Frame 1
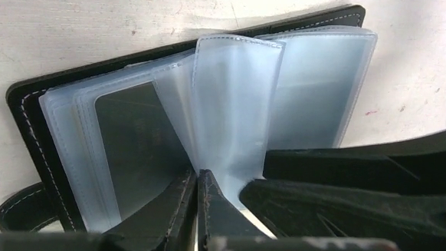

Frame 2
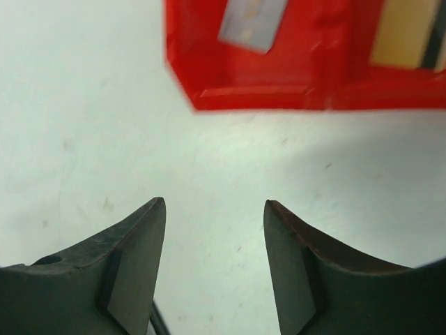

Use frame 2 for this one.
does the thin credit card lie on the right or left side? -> Right
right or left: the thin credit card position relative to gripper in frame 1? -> Left
